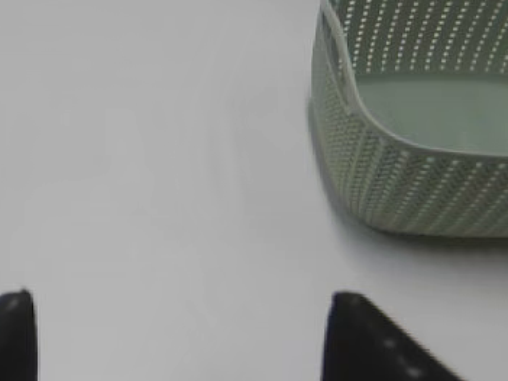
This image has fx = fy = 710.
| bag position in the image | Bag not found |
